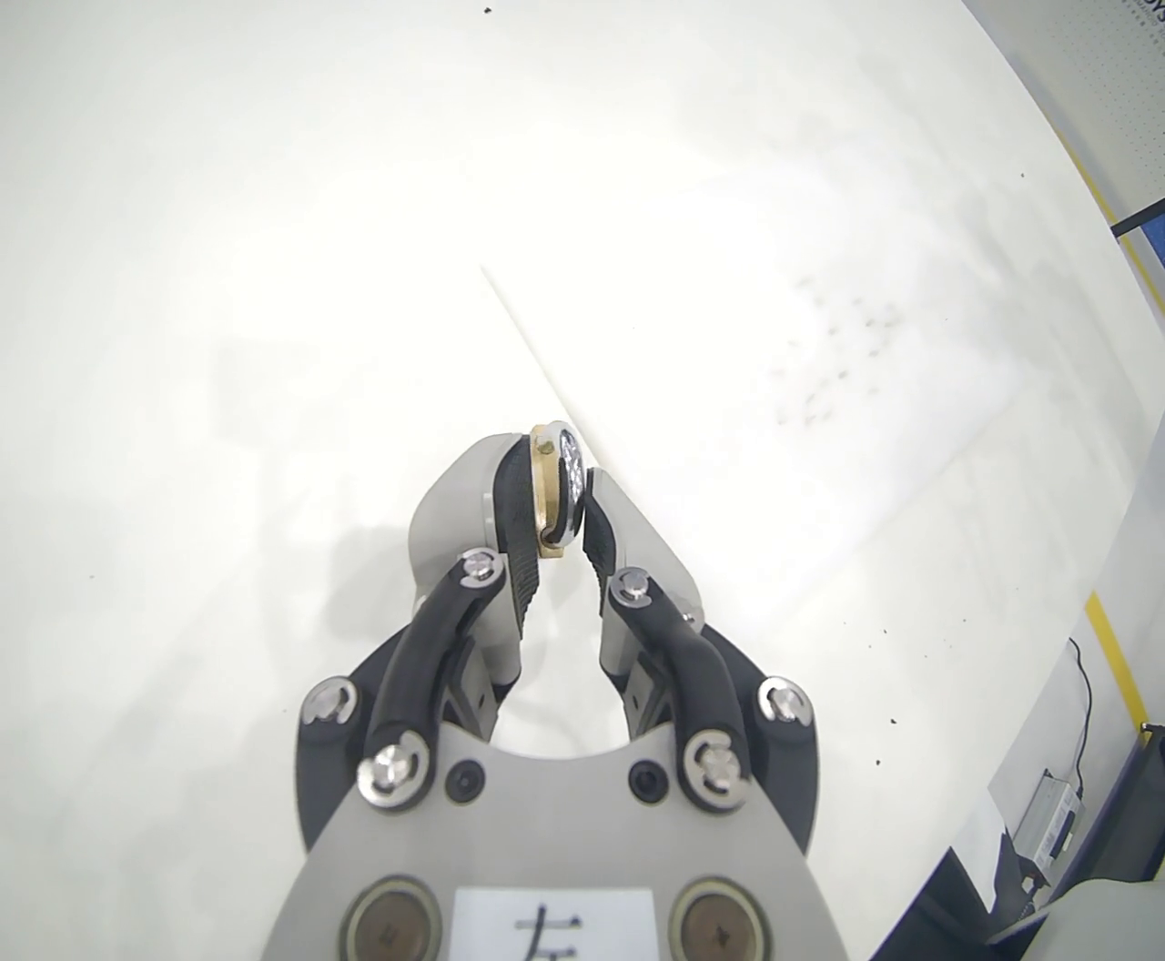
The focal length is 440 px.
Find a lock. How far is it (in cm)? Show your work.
Location: (551, 478)
Opposite edges: (555, 421), (563, 549)
Apparent size = sqrt((563 - 555)^2 + (549 - 421)^2) = 128 px
Real size: about 3.7 cm
Distance from the camera = focal length * real size / apparent size = 440 * 3.7 / 128 = 12.7 cm
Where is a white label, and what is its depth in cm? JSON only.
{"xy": [555, 925], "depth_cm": 4.6}
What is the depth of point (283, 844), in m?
0.136
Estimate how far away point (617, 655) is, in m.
0.090
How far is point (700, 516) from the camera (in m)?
0.196
